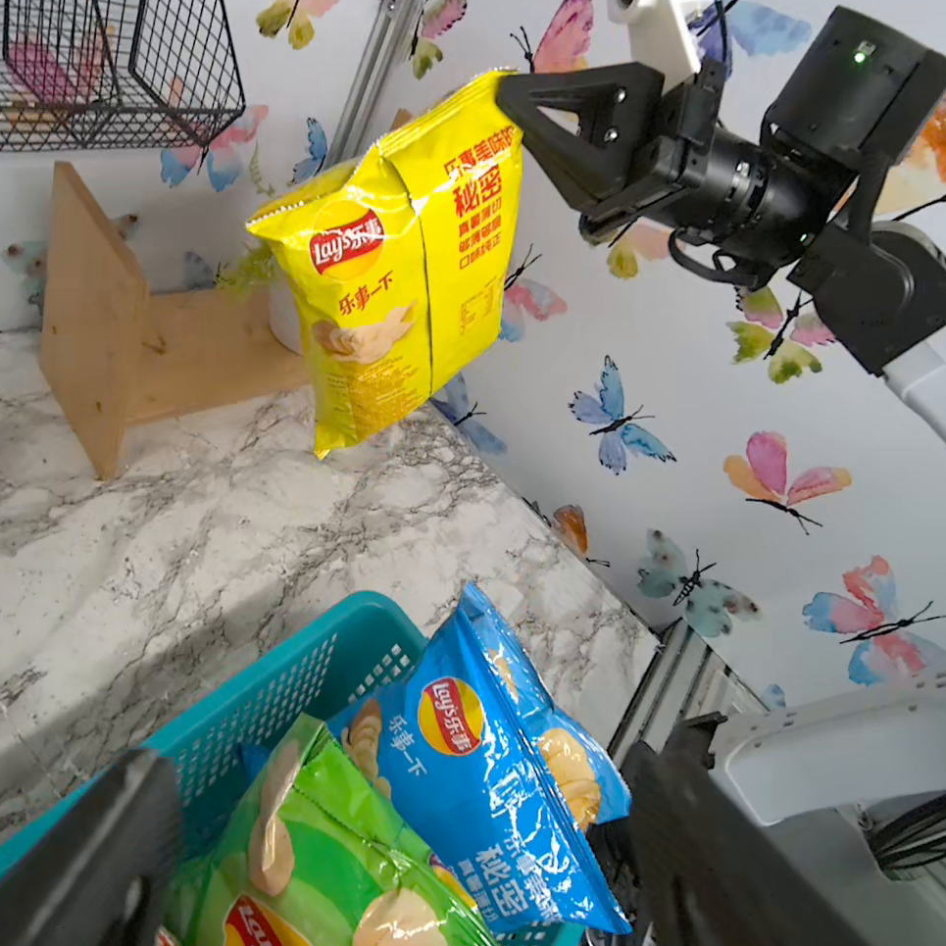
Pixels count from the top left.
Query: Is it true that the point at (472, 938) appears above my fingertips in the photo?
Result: No.
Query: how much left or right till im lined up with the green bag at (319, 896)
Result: Left: 4.0 cm.
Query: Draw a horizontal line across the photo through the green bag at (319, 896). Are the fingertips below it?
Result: No.
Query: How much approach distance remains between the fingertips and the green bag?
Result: Approximately 12.0 cm.
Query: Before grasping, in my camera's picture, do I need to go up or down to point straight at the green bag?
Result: Down.
